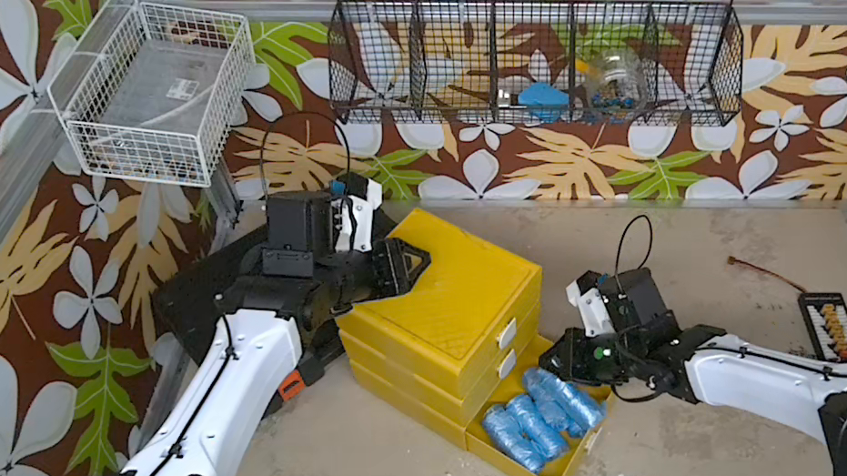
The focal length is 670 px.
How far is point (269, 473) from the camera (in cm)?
90.9
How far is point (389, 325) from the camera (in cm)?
79.7
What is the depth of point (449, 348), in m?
0.781
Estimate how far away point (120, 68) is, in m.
0.881
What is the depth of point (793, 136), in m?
1.161
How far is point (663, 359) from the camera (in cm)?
70.3
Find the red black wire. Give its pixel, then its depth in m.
(731, 259), 1.154 m
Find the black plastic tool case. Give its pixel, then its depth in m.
(320, 312), 0.641 m
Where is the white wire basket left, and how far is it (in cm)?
(147, 87), 87.1 cm
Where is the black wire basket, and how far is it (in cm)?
(455, 47), 98.2 cm
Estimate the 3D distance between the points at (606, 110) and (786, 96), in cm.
35.7
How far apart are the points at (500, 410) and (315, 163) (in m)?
0.586
